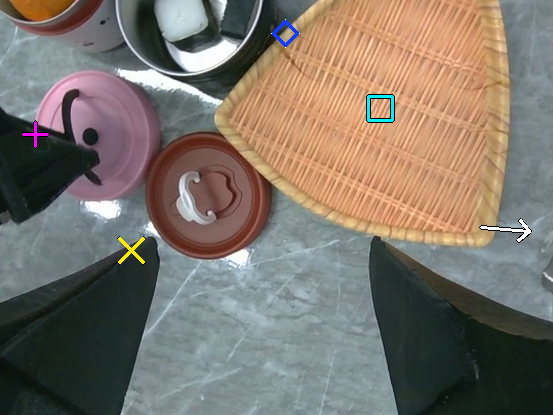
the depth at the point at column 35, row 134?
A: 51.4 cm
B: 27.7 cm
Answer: B: 27.7 cm
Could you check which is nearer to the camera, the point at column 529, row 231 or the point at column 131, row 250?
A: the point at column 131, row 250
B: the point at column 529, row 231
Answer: A: the point at column 131, row 250
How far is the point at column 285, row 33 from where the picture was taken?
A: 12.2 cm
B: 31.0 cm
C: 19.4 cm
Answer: B: 31.0 cm
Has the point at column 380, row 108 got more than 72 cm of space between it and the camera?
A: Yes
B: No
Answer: B: No
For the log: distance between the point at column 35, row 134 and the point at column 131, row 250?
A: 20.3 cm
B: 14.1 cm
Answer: A: 20.3 cm
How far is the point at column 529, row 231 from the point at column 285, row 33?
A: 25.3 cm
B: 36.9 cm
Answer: A: 25.3 cm
